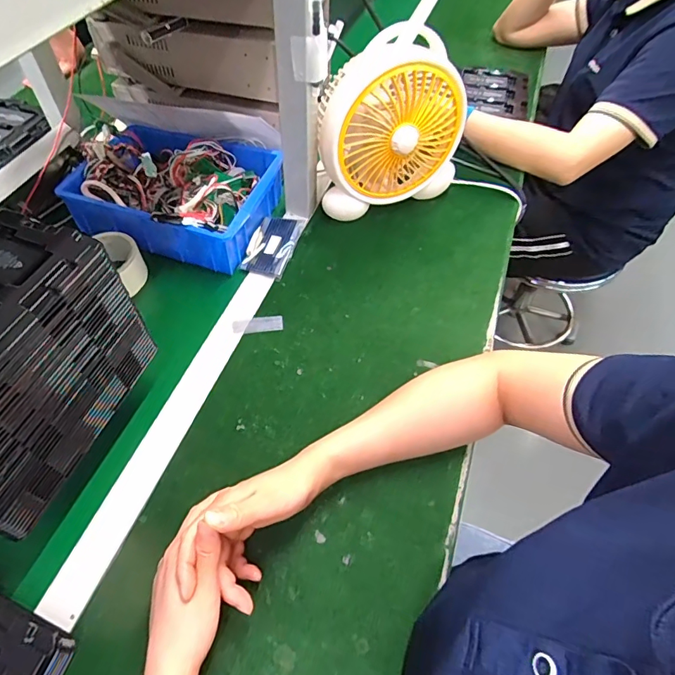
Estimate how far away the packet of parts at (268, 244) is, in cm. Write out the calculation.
Edge pixels: (285, 217), (259, 275)
Real size ≈ 9.4 cm
Size in pixels = √((285 - 259)² + (275 - 217)²) = 64 px
Focal length ≈ 450 px
Distance from the camera = focal length · real size / size in pixels = 450 · 9.4 / 64 = 66.1 cm
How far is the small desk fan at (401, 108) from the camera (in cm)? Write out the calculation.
Edge pixels: (395, 23), (394, 204)
Real size ≈ 26.0 cm
Size in pixels = √((395 - 394)² + (204 - 23)²) = 181 px
Distance from the camera = focal length · real size / size in pixels = 450 · 26.0 / 181 = 64.6 cm
